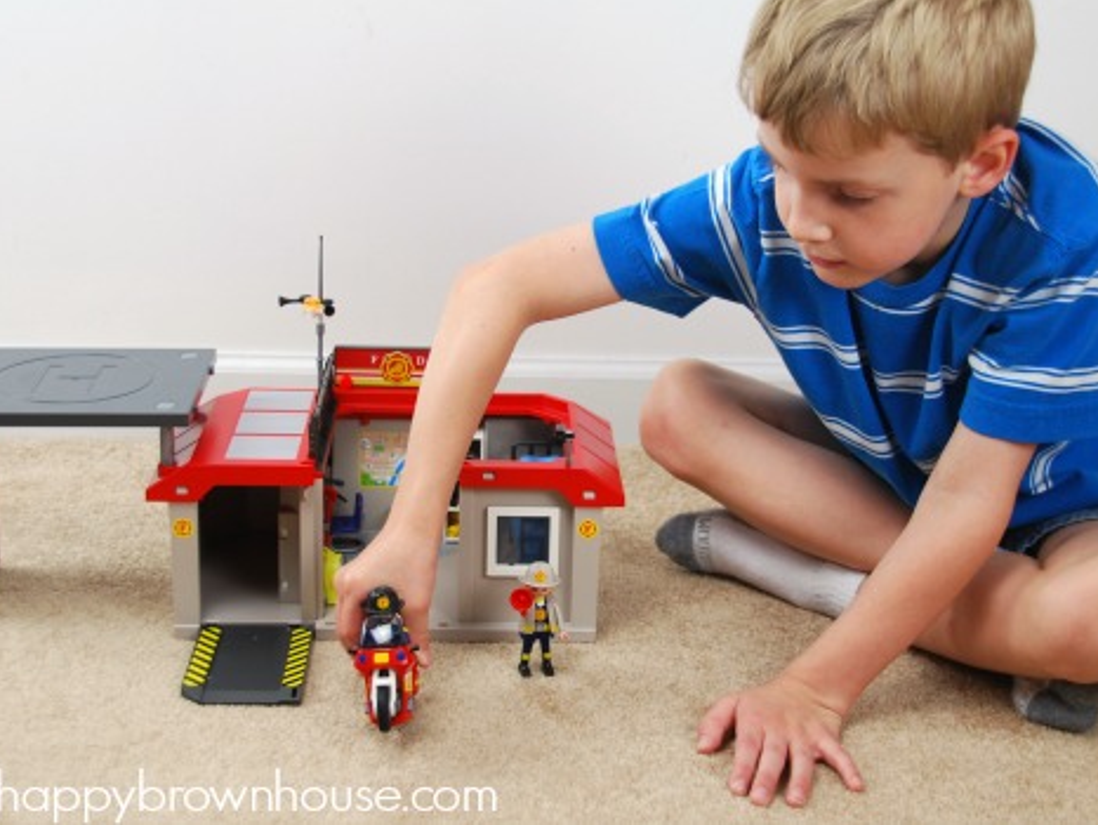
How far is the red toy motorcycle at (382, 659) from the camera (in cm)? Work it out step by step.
Opposite edges: (370, 591), (404, 724)
Actual span ≈ 8.4 cm
Span in the image = √((404 − 370)² + (724 − 591)²) = 137 px
Focal length ≈ 1550 px
Depth = focal length × actual span ÷ span in the image = 1550 × 8.4 ÷ 137 = 95.0 cm
